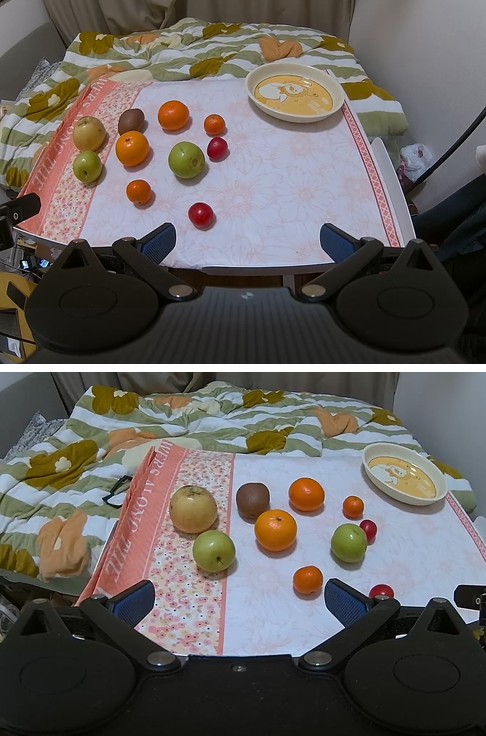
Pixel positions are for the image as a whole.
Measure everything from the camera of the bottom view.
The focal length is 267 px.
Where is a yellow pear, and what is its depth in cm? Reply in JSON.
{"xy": [193, 510], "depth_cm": 36.7}
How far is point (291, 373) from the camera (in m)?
1.401
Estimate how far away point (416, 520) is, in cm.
40.2
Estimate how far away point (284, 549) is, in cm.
35.8
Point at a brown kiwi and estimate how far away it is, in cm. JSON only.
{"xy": [253, 500], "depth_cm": 40.0}
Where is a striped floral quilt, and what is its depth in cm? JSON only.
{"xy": [154, 430], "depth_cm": 99.5}
